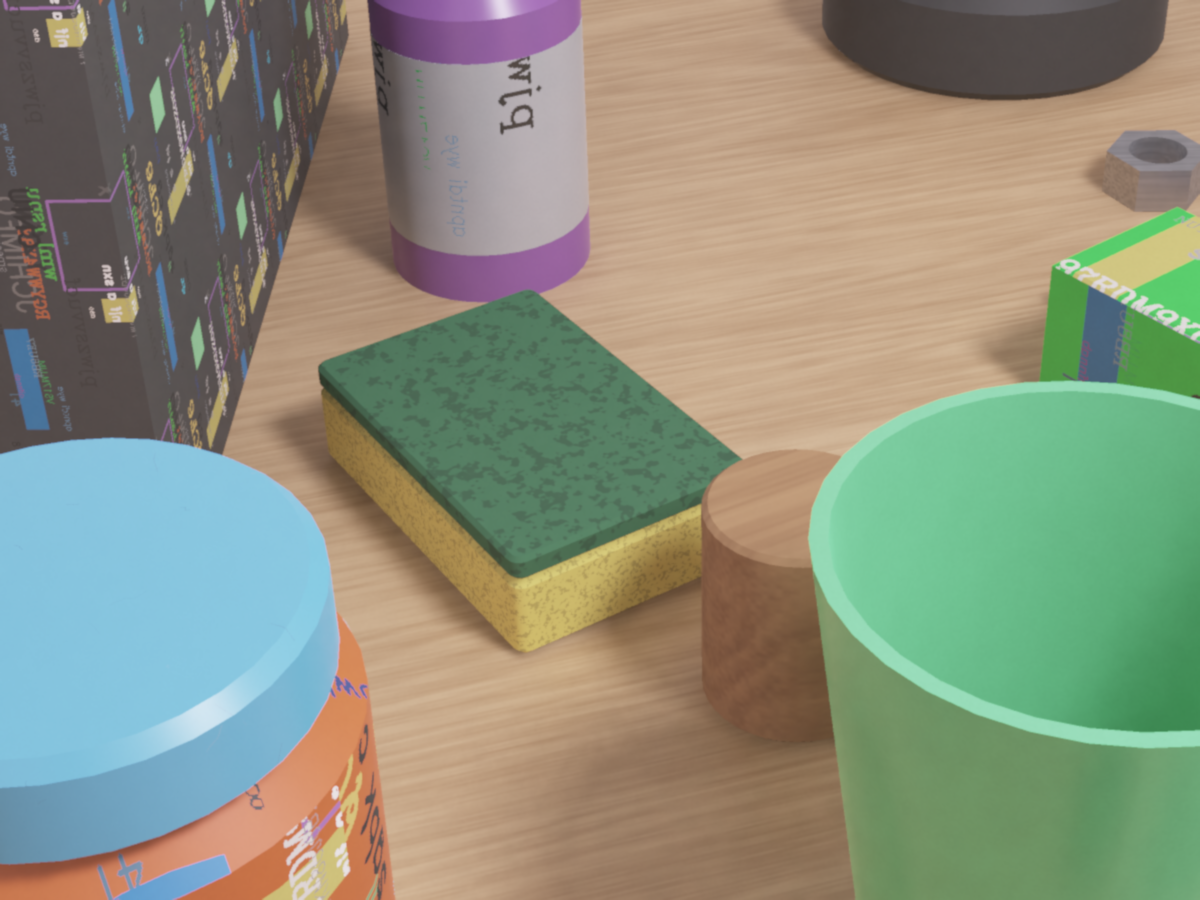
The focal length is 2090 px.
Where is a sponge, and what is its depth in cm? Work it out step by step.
Location: (525, 464)
Edges: (423, 552), (623, 362)
Size in the image = √((623 - 423)² + (552 - 362)²) = 276 px
Actual size ≈ 6.7 cm
Distance = focal length · actual size / size in the image = 2090 · 6.7 / 276 = 50.7 cm
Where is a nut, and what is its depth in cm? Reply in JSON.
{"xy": [1153, 170], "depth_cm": 60.0}
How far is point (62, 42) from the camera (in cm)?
40.1
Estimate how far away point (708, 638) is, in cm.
43.1
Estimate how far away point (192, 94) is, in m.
0.49
